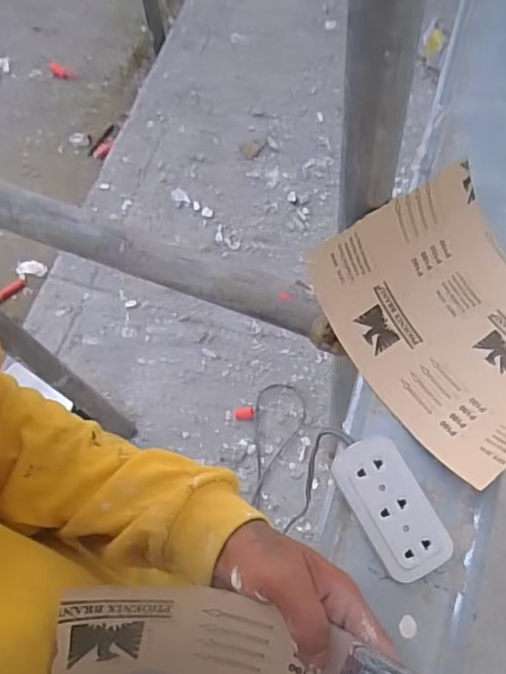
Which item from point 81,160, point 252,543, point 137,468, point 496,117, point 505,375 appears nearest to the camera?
point 252,543

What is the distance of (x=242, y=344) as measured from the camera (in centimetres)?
134.2

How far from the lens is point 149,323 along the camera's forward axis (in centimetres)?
137.8

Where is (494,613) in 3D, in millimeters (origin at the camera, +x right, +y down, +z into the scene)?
(532, 610, 1151)

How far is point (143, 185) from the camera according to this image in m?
1.450

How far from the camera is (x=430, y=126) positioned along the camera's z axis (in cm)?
58.4

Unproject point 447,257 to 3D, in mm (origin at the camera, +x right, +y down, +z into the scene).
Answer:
(177, -71, 526)

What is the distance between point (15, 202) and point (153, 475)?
39.3 cm

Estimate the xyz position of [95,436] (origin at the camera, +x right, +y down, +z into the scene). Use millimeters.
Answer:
(-101, 66, 385)

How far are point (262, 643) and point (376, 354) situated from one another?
0.273m

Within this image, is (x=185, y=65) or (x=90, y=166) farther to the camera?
(x=90, y=166)

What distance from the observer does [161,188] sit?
4.728ft

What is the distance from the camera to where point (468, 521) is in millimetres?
454

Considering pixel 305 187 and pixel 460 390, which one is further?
pixel 305 187

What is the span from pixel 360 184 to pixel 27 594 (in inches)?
14.55

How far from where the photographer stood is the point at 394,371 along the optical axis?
503mm

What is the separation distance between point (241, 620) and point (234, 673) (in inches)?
1.60

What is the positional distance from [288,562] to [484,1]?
617 millimetres

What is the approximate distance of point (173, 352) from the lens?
1350 mm

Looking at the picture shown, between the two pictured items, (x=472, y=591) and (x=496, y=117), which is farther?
(x=496, y=117)

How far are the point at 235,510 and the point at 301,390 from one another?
0.960 meters

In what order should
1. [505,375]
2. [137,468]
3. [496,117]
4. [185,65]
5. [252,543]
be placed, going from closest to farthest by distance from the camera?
[252,543] < [137,468] < [505,375] < [496,117] < [185,65]

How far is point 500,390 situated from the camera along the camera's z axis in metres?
0.477
